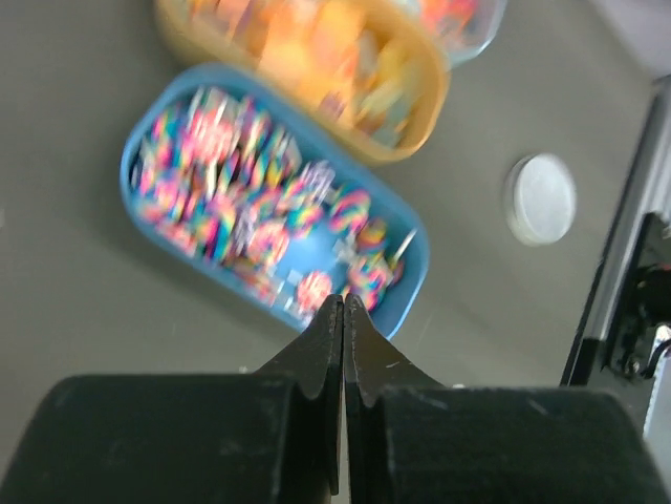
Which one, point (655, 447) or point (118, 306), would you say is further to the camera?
point (655, 447)

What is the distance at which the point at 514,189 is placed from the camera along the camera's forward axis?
37.6 cm

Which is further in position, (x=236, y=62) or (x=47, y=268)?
(x=236, y=62)

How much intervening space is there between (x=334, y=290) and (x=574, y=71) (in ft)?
1.196

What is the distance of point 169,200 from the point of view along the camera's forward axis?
0.212 m

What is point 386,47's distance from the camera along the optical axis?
298 millimetres

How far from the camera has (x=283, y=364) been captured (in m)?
0.083

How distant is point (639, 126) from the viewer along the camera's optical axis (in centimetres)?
49.1

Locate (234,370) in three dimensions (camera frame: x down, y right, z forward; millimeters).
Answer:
(75, -68, 260)

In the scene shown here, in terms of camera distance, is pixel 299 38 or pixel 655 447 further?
pixel 655 447

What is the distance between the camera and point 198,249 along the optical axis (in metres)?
0.217

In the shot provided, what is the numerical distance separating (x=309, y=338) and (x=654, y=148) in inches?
23.32

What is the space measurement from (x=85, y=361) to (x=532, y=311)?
366 mm

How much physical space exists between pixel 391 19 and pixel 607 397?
1.007 feet

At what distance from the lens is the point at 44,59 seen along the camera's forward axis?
0.710ft

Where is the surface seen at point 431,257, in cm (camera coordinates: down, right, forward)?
(0.4, 7.4, 33.5)

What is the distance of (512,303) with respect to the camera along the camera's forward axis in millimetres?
379
